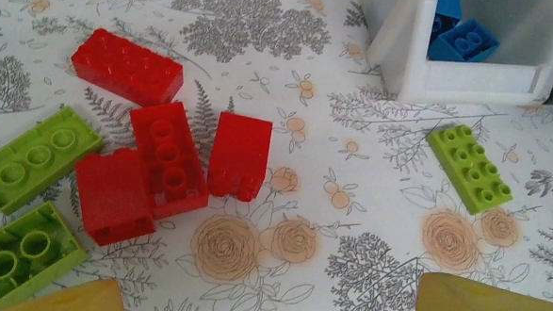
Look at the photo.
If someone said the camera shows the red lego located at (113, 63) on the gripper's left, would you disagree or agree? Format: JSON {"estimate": "agree"}
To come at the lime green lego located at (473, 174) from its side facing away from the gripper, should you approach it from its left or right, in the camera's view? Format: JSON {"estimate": "right"}
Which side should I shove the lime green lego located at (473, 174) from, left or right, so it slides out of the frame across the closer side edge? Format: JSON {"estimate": "left"}
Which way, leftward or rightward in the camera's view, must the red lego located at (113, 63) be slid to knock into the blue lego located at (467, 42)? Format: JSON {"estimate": "rightward"}
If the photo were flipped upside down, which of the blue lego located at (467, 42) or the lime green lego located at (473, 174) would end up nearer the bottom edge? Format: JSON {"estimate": "the blue lego"}
